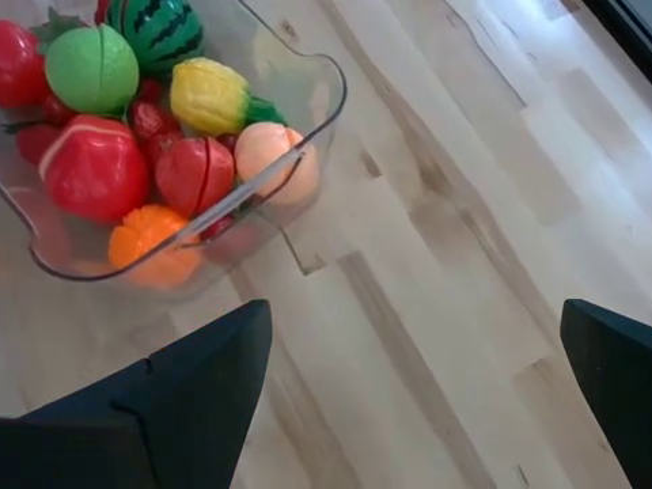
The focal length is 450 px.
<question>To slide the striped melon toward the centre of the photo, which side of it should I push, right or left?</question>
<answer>left</answer>
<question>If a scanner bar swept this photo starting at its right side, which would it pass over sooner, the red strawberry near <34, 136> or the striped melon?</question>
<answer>the striped melon</answer>
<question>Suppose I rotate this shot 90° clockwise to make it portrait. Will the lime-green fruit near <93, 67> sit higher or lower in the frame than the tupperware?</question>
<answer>higher</answer>
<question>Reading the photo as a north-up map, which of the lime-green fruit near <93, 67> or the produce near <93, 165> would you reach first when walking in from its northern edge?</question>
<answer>the lime-green fruit</answer>
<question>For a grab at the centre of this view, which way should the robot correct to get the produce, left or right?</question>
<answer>left</answer>
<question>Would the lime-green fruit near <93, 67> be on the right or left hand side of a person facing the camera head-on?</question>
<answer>right</answer>
